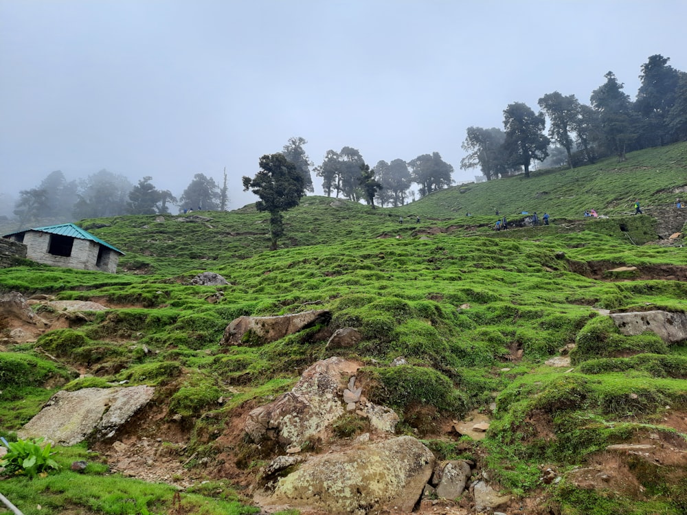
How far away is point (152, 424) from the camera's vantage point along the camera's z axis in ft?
26.5

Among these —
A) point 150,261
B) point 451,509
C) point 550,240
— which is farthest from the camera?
point 150,261

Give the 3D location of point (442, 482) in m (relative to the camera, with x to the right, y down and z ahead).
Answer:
(1.74, 3.94, 6.01)

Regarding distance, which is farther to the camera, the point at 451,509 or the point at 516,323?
the point at 516,323

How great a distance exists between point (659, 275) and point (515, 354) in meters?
13.4

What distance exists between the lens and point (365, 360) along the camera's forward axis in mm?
9320

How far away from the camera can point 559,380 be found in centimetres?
732

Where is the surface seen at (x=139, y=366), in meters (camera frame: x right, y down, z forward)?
(-6.15, 3.28, 10.34)

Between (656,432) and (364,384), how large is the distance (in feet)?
17.2

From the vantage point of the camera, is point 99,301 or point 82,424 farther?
point 99,301

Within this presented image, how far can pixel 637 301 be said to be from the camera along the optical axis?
12992mm

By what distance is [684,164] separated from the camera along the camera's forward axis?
48219 mm

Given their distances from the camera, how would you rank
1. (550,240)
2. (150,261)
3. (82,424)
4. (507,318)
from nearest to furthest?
(82,424) → (507,318) → (550,240) → (150,261)

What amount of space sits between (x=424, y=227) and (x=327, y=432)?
37593mm

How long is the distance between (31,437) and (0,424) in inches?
37.4

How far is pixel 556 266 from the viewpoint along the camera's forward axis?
67.3ft

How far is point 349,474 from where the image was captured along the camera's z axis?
19.2 feet

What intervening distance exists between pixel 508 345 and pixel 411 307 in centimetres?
325

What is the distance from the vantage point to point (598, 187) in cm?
5194

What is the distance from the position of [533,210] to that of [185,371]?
54.6 meters

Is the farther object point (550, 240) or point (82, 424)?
point (550, 240)

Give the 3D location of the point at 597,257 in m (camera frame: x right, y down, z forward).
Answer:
(15.90, -0.02, 21.52)

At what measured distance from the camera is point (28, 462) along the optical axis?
559cm
